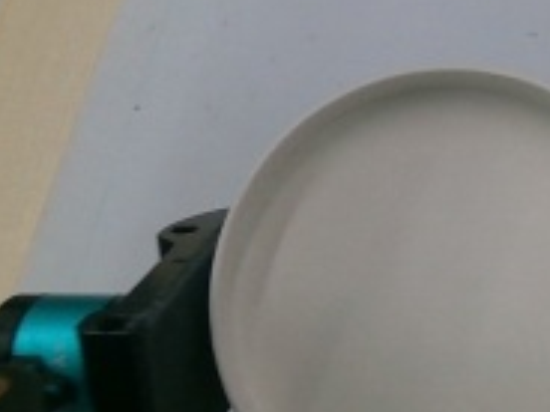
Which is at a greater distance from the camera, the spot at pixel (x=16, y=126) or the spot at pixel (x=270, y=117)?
The spot at pixel (x=16, y=126)

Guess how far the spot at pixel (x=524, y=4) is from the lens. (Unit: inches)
11.1 inches

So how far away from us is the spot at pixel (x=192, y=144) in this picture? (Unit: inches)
12.1 inches

